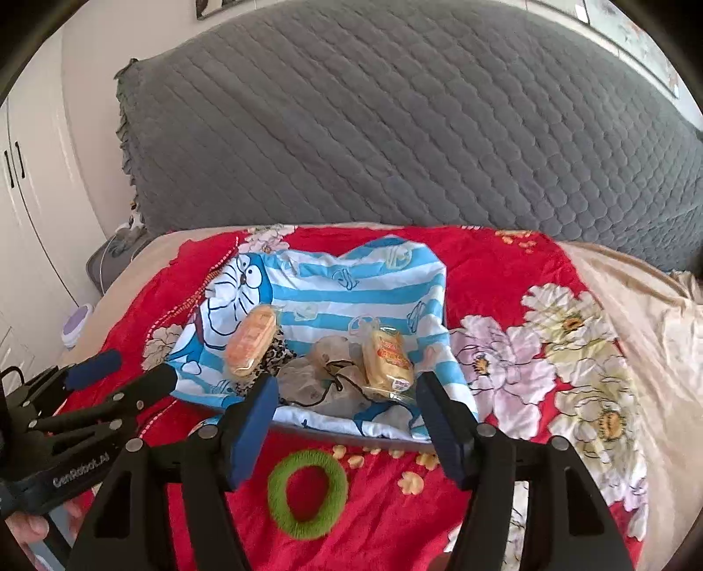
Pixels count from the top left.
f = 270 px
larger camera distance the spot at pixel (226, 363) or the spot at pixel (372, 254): the spot at pixel (372, 254)
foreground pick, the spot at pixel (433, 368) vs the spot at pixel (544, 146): the spot at pixel (433, 368)
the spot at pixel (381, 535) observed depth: 16.2 centimetres
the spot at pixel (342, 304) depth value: 35.4 centimetres
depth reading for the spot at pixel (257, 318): 28.7 centimetres
